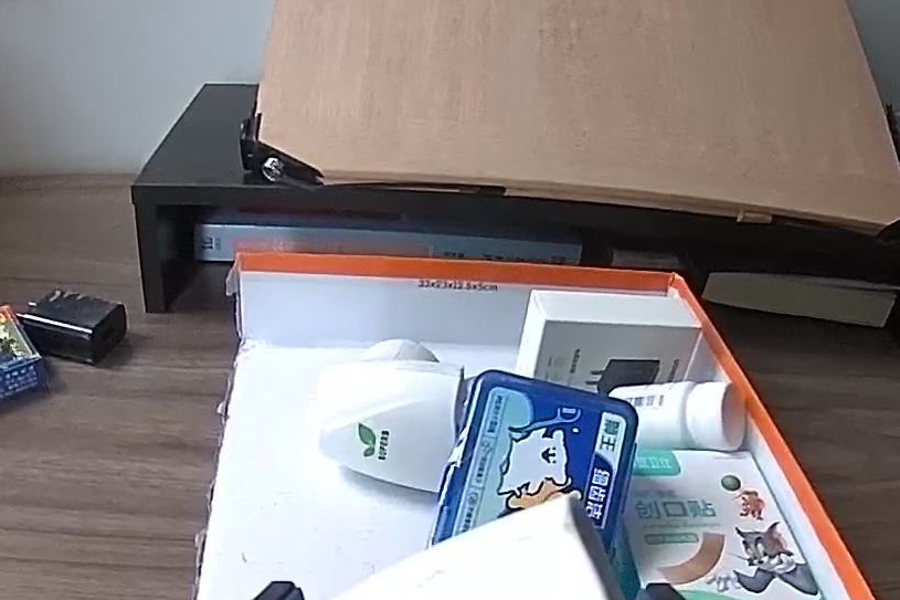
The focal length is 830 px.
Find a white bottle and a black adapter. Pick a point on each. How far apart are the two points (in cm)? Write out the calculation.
White bottle: pixel (681, 410), depth ≈ 33.8 cm
Black adapter: pixel (74, 324), depth ≈ 38.0 cm
Difference across the image ≈ 29.1 cm
Depth difference = 38.0 - 33.8 = 4.2 cm
Straight-line distance = sqrt(difference across the image^2 + depth difference^2) = sqrt(29.1^2 + 4.2^2) = 29.4 cm
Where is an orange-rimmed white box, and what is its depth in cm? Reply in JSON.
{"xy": [310, 541], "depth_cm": 31.2}
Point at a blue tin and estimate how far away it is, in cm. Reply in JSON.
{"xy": [543, 471], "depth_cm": 27.2}
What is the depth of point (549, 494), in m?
0.269
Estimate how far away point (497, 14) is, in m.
0.446
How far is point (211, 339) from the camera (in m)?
0.416
